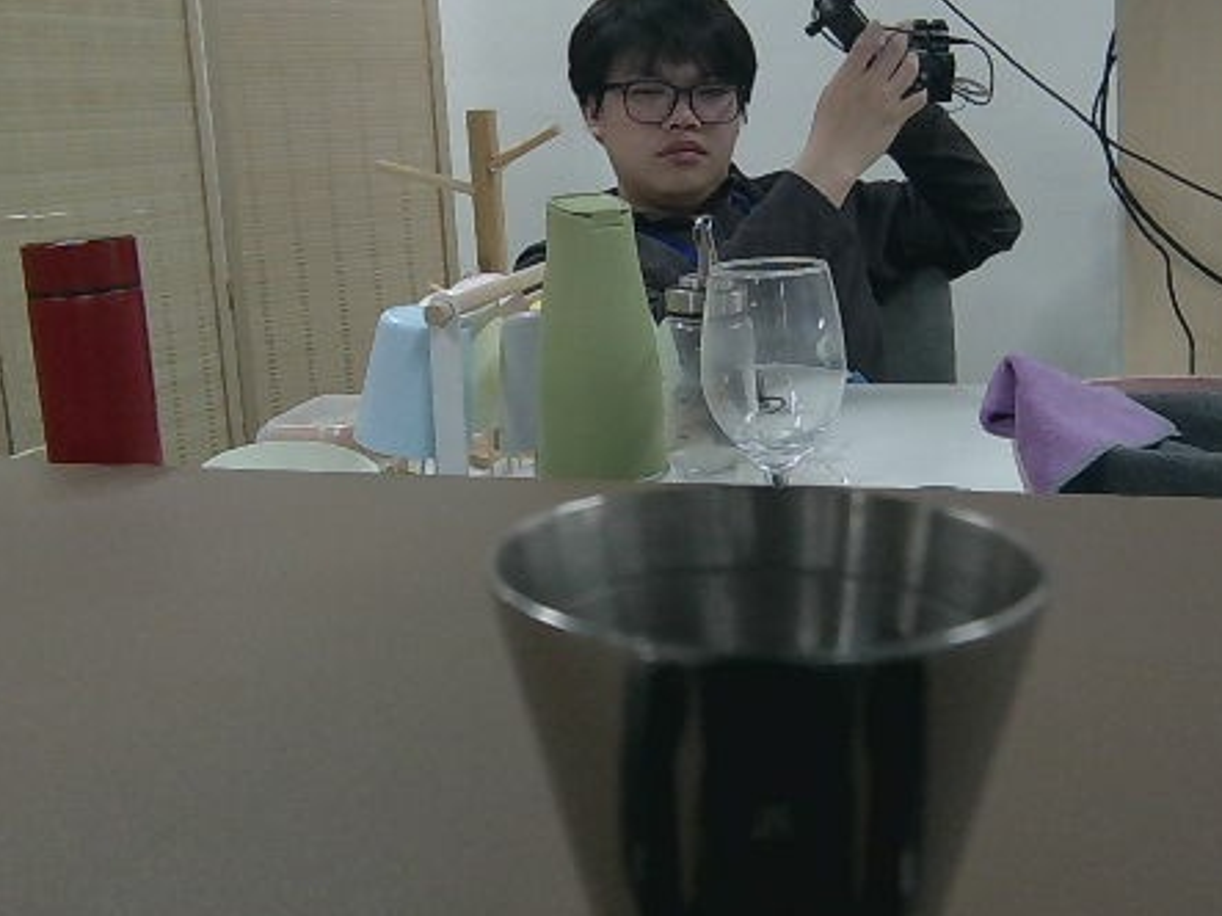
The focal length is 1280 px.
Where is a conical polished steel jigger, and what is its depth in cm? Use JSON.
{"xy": [765, 677], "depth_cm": 17.4}
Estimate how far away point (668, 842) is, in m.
0.188
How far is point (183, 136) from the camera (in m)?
1.830
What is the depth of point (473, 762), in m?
0.353
